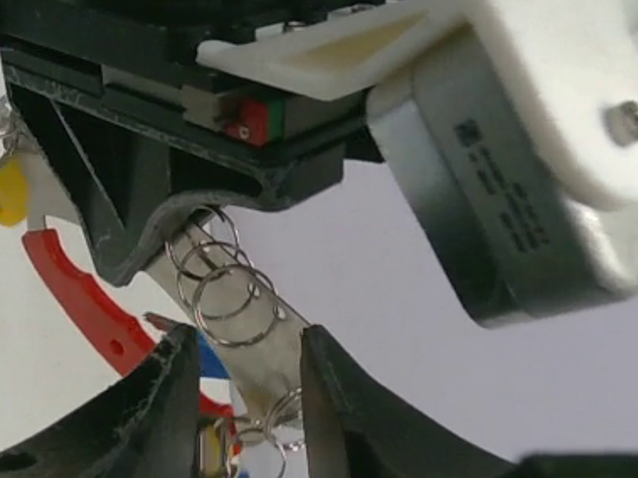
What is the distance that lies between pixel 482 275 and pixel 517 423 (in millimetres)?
663

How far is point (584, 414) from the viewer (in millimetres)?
681

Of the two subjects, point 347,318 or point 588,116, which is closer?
point 588,116

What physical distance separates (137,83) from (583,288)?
0.306 feet

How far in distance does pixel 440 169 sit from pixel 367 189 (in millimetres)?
760

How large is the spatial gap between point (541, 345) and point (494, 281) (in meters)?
0.66

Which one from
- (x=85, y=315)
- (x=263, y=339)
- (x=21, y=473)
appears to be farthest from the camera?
(x=85, y=315)

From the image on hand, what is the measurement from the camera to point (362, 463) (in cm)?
7.5

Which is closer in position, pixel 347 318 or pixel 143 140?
pixel 143 140

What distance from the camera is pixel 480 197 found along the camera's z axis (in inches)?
3.56

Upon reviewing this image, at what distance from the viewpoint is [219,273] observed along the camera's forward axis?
190 mm

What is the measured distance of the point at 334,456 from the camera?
0.09 metres

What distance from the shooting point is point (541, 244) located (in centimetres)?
8.9

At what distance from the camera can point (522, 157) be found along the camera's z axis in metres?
0.09

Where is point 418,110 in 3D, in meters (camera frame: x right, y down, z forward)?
(0.013, -0.017, 0.090)

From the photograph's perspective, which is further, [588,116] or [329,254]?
[329,254]

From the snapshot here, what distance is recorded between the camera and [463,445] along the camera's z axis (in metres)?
0.08

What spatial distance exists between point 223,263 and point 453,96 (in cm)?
11.8

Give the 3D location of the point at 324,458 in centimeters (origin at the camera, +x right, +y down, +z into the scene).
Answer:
(0.1, 3.5, 10.3)

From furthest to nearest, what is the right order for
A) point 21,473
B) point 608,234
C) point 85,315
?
point 85,315, point 608,234, point 21,473

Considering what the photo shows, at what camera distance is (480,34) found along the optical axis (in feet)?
0.27

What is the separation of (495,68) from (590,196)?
0.02 metres

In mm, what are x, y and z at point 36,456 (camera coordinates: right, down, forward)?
(-32, 25, 70)
